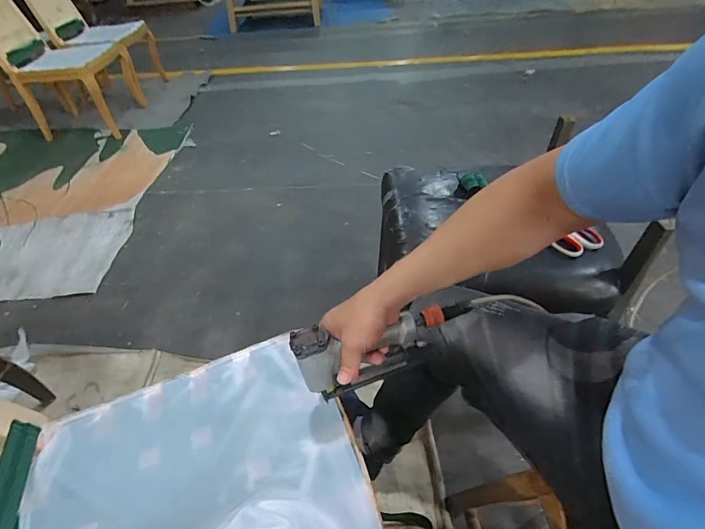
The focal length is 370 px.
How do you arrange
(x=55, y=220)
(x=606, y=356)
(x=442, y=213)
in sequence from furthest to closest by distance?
(x=55, y=220) > (x=442, y=213) > (x=606, y=356)

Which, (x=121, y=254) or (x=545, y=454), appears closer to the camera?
(x=545, y=454)

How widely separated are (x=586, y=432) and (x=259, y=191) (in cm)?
158.2

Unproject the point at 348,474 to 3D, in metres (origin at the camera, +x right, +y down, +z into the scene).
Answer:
(-0.007, 0.284, 0.493)

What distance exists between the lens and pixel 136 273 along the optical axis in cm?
133.8

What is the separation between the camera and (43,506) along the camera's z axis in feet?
1.58

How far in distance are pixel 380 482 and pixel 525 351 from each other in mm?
571

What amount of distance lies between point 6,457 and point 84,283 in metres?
1.04

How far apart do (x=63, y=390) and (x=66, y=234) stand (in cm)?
80.3

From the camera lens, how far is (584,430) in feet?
1.41

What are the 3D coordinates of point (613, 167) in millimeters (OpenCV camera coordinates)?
(217, -81, 319)

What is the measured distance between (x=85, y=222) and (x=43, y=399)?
885mm

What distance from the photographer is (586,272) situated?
740mm

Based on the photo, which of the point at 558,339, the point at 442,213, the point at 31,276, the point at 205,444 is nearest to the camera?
the point at 558,339

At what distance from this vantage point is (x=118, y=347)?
1117 mm

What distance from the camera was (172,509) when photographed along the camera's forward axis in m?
0.48

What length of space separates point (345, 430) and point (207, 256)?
1079mm

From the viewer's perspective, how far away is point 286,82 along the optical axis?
2.59m

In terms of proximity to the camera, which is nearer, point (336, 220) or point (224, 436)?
point (224, 436)

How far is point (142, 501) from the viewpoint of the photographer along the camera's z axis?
49.0 centimetres

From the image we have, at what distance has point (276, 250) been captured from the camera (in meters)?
1.42

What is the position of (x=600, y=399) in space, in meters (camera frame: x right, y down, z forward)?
(0.279, 0.153, 0.430)

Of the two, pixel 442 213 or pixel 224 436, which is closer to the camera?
pixel 224 436
